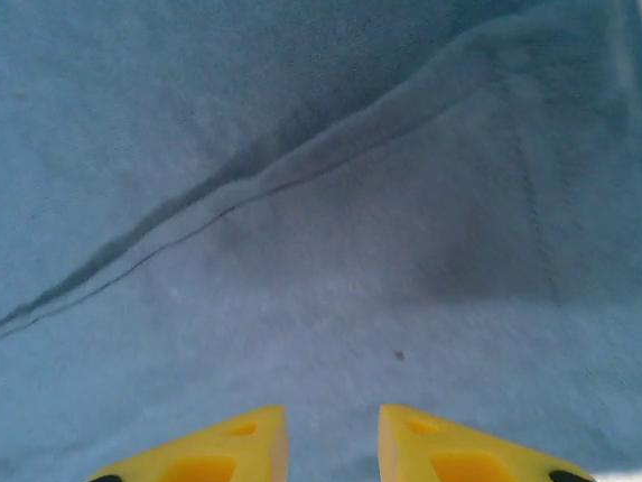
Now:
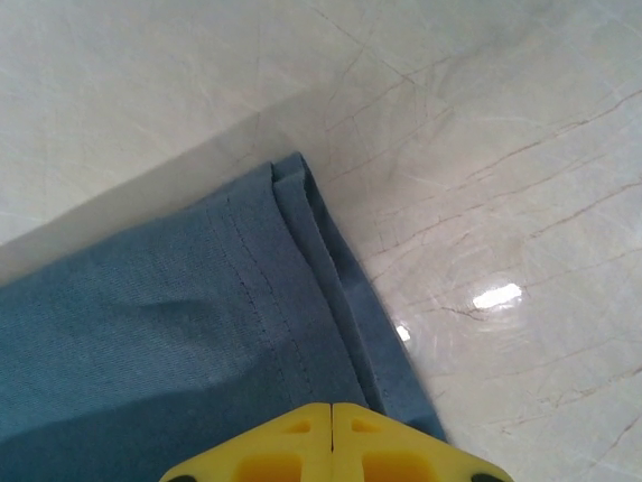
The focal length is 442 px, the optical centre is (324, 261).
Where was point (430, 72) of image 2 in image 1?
out of view
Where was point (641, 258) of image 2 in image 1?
out of view
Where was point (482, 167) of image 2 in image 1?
out of view
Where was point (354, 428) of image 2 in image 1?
on the gripper
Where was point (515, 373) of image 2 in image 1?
out of view
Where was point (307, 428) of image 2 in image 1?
on the gripper
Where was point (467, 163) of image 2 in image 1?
out of view
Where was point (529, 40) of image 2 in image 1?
out of view
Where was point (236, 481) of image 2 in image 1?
on the gripper
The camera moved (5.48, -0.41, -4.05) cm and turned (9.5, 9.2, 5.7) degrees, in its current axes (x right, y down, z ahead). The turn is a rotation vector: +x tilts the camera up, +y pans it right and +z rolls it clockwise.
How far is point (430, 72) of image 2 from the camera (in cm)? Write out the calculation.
Match in image 1: out of view, so can't triangulate
Estimated depth ≈ 12.1 cm
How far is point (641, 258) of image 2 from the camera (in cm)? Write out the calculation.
Match in image 1: out of view, so can't triangulate
Estimated depth ≈ 13.9 cm
